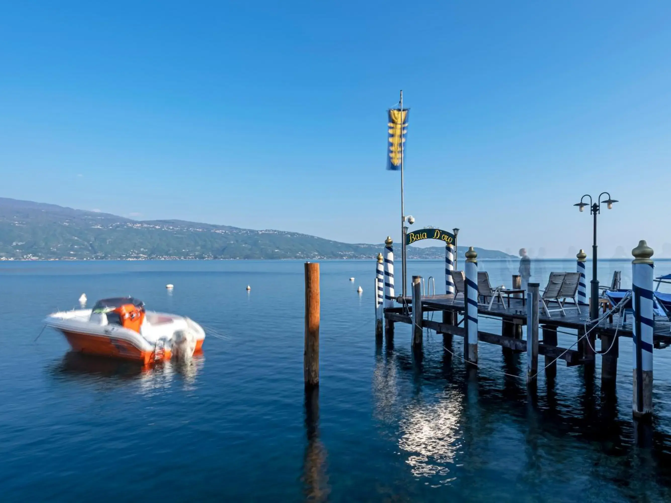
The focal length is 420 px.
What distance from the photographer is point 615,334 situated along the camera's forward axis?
392 inches

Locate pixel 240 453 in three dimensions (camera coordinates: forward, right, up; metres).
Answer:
(8.47, -1.88, -4.01)

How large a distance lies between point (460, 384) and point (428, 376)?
1370 mm

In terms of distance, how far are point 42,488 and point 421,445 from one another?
22.6 ft

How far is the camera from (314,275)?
37.8 feet

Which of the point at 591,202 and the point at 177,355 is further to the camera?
the point at 177,355

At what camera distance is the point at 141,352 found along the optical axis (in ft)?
53.9

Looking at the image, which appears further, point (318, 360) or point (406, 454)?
point (318, 360)

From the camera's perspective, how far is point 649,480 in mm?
7020

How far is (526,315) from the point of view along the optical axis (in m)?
12.4

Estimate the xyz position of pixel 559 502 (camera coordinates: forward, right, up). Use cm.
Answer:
(647, 348, -390)

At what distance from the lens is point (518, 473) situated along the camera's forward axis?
24.3ft

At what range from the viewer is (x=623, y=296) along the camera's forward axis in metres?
10.3

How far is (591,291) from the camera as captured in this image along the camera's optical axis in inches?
411

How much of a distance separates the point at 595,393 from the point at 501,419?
3726mm

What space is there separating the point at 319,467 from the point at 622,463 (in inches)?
220

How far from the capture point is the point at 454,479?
23.8ft

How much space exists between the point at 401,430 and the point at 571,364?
5154 millimetres

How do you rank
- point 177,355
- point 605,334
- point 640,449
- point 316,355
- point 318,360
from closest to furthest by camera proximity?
point 640,449, point 605,334, point 316,355, point 318,360, point 177,355

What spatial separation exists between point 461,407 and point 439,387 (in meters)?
1.93

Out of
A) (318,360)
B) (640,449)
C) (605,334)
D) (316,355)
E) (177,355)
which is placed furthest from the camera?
(177,355)

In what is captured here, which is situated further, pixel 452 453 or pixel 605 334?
pixel 605 334

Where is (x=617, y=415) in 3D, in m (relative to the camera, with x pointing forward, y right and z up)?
(9.91, 6.74, -3.93)
